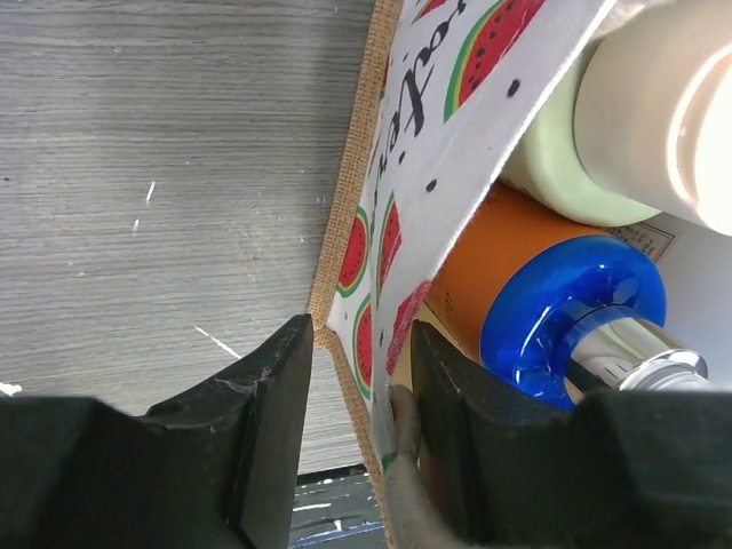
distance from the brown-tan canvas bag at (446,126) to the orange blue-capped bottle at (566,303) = 2 in
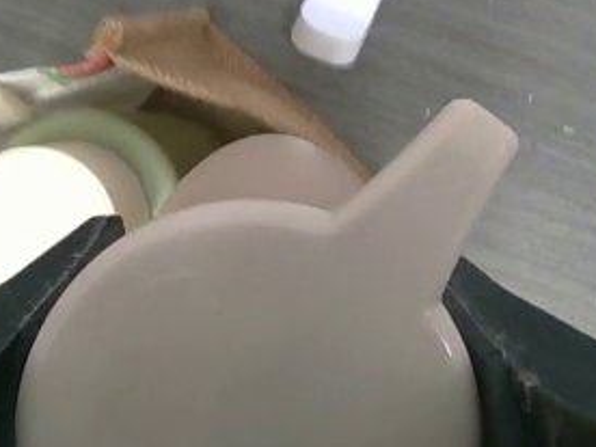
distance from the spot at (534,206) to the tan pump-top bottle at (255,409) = 12 in
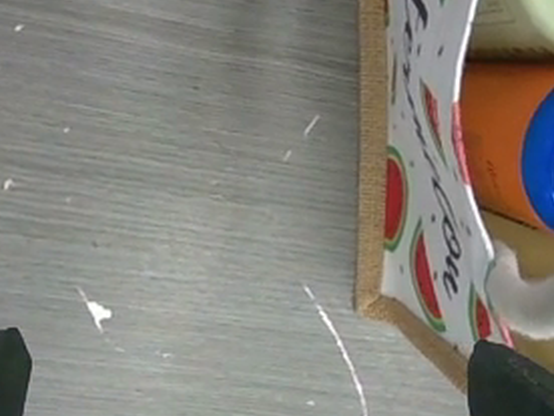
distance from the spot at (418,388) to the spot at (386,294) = 3 in
